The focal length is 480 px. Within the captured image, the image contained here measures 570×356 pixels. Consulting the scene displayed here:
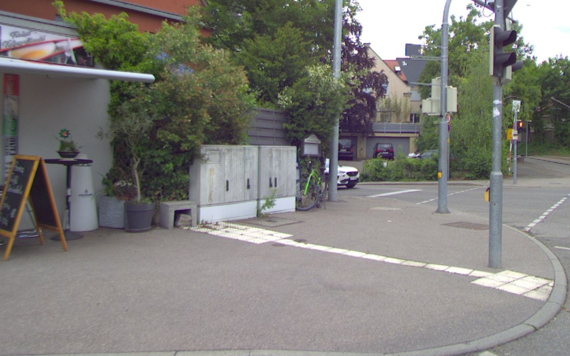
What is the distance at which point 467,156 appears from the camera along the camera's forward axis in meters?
30.1

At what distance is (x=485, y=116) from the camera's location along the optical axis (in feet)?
85.4

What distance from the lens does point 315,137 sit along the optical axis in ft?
39.3

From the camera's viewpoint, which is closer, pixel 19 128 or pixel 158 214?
pixel 19 128

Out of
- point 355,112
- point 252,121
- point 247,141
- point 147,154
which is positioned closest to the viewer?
point 147,154

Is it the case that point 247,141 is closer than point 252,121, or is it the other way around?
point 247,141

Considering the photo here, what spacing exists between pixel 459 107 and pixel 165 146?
277 inches

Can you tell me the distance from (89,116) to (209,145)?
2.07 meters

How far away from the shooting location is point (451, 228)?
29.7ft

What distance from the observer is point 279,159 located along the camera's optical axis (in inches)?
402

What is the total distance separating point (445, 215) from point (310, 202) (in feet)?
10.3

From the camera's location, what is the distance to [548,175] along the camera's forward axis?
25.6 m

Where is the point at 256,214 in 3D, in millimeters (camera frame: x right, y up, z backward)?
(-556, -685, -9725)

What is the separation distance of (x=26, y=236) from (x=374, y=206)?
8.24 meters

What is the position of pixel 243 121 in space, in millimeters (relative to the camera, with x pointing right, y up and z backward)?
(-792, 1065, -9452)

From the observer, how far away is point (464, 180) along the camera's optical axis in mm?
23216

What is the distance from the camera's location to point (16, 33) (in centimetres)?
761

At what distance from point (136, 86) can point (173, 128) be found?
1.10 m

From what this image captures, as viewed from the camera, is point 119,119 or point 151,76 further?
point 119,119

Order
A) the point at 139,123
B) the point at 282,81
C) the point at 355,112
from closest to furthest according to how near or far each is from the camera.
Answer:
the point at 139,123 < the point at 282,81 < the point at 355,112

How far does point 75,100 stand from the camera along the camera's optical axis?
27.5 feet

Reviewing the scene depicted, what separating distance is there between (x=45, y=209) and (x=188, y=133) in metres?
2.54

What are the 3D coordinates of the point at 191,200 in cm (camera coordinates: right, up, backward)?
(-162, -37, -861)
